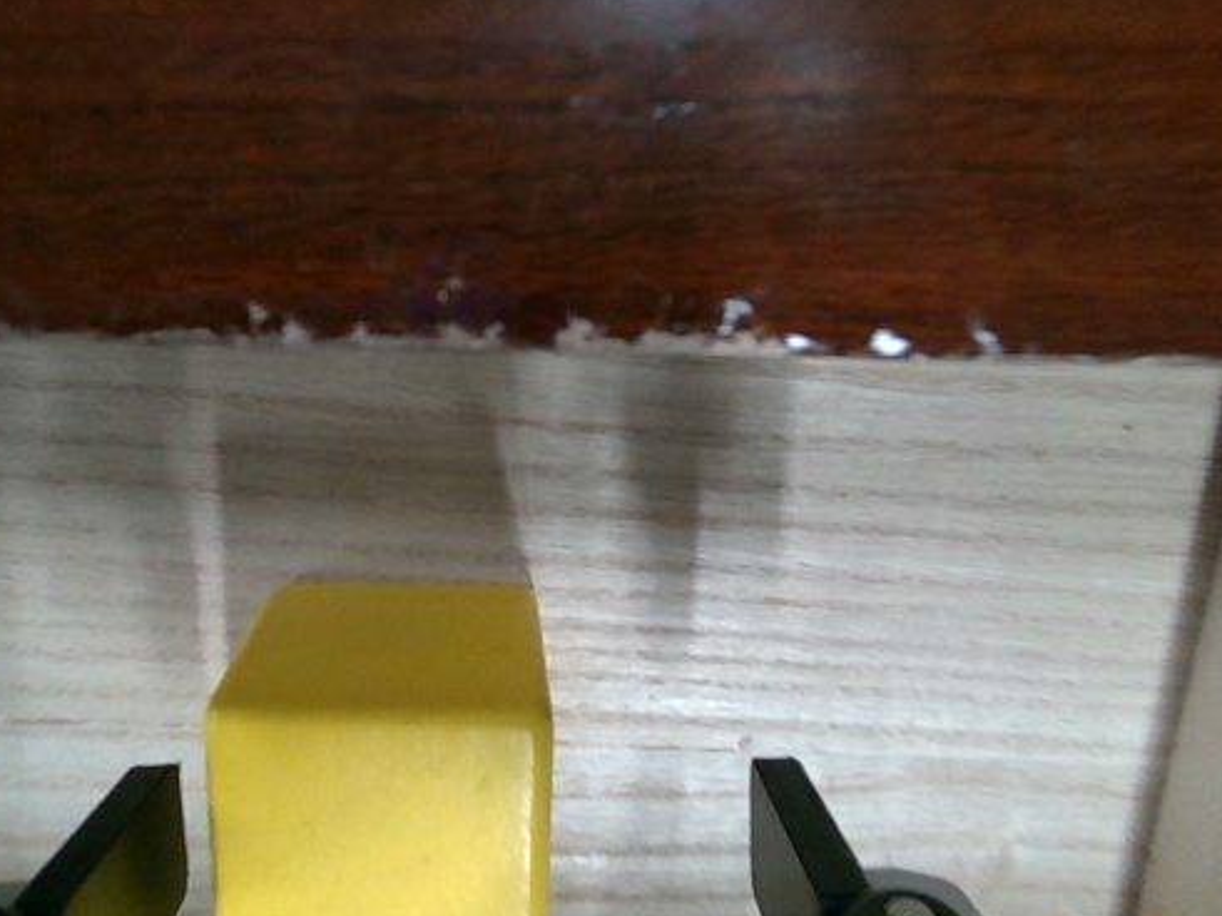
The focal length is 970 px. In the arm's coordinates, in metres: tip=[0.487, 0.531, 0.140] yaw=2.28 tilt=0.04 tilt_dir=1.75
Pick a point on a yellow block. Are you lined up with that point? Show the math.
Yellow block: at (384, 782)
Going straight down, the gripper lands at: (467, 777)
Offset right in the image ≈ -0.011 m
Offset up in the image ≈ 0.015 m
Image right, in the arm's axes = (cos(yaw), sin(yaw)) = (cos(2.28), sin(2.28)) = (-0.651, 0.759)
Image up, in the arm's axes = (-sin(yaw), cos(yaw)) = (-0.759, -0.651)
Move = offset right × image right + offset up × image up = -0.011 × (-0.651, 0.759) + 0.015 × (-0.759, -0.651) = (-0.004, -0.018) m
New position = tip + move = (0.487, 0.531) + (-0.004, -0.018) = (0.483, 0.513) m
Length of the move = √((-0.004)² + (-0.018)²) = 0.018 m
Lined up (within 0.02 m)? 0.018 < 0.02, so yes
